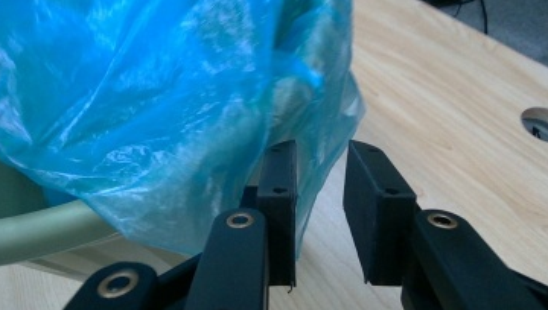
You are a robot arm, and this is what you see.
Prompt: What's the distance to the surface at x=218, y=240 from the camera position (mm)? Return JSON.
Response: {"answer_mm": 64}

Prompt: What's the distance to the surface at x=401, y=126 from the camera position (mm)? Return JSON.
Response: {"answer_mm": 342}

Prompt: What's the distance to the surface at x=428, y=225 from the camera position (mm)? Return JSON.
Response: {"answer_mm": 66}

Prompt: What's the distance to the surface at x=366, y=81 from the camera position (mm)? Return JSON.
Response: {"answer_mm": 385}

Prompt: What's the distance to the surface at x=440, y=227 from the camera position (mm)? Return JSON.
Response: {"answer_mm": 66}

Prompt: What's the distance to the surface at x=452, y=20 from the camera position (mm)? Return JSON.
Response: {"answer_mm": 445}

